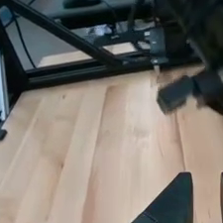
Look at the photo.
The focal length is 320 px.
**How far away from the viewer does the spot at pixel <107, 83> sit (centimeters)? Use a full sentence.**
From the lens, the spot at pixel <107, 83> is about 70.9 cm away.

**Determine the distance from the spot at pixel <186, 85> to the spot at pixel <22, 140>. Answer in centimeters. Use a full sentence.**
The real-world distance between the spot at pixel <186, 85> and the spot at pixel <22, 140> is approximately 38.2 cm.

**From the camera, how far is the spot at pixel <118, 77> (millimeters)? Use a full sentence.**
The spot at pixel <118, 77> has a depth from the camera of 718 mm.

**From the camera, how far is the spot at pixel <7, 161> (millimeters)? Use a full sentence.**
The z-distance from the camera to the spot at pixel <7, 161> is 565 mm.

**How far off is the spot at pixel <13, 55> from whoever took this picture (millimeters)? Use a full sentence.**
The camera sees the spot at pixel <13, 55> at a depth of 738 mm.

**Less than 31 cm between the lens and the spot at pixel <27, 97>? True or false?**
False.

